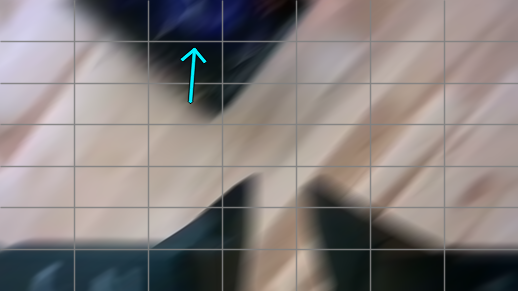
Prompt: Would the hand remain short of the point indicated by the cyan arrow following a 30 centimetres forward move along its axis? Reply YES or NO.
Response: NO

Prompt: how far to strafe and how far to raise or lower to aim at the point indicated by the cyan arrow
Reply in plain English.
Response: 6.6 centimetres to the left and 5.8 centimetres up to line up with the point indicated by the cyan arrow.

